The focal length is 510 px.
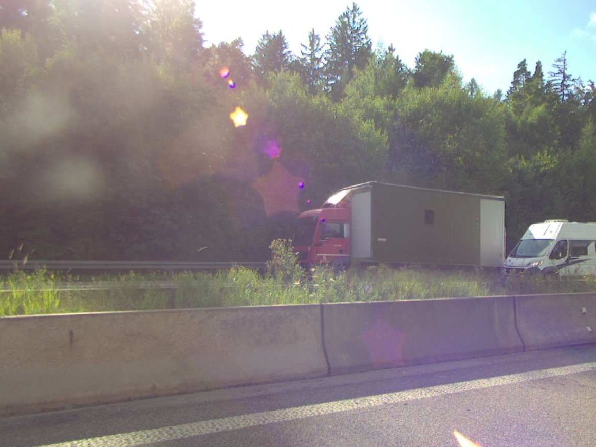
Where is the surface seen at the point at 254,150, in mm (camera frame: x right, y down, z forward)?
(-2484, -4050, 29912)

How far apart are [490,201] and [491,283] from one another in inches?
618

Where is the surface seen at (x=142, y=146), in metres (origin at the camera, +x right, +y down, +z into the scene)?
(-7.31, -3.49, 25.04)

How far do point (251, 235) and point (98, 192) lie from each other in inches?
311

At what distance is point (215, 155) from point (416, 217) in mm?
11796

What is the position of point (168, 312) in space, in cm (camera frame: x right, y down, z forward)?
(-139, 93, 559)

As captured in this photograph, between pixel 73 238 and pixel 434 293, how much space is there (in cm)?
2241

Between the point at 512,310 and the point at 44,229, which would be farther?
the point at 44,229

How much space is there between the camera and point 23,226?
2473 centimetres

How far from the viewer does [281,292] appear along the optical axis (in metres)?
6.60

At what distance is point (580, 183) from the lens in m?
43.9

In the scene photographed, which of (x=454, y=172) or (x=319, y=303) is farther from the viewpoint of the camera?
(x=454, y=172)

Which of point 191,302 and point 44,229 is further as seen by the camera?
point 44,229

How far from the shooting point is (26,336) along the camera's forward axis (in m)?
4.97

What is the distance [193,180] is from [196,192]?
4.24m

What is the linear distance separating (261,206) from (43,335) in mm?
23896

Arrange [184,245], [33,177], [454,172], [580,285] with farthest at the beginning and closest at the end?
[454,172] > [184,245] > [33,177] > [580,285]

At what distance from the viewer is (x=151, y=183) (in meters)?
25.6

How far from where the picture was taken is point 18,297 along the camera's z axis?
5892 millimetres

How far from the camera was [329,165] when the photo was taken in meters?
30.0

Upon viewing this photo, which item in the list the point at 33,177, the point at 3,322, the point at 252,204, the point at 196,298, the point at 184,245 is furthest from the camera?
the point at 252,204

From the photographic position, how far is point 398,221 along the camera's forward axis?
20852mm

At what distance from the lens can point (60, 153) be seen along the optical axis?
80.9ft
